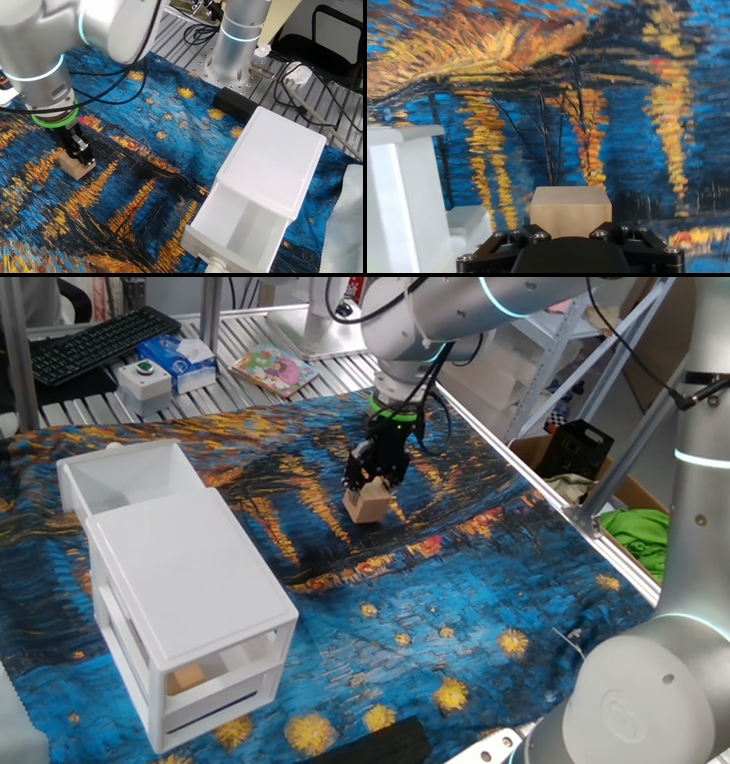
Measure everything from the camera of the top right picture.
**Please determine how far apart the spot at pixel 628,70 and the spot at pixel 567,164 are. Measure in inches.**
Somewhere around 5.9 in.

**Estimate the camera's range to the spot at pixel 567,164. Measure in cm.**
Maybe 46.3 cm.

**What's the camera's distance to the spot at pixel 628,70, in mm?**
Roughly 445 mm.

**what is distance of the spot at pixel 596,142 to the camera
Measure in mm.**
The camera is 458 mm from the spot at pixel 596,142.

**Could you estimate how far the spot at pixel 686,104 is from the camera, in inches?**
Its depth is about 17.5 in.

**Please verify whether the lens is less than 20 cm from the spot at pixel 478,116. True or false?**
False

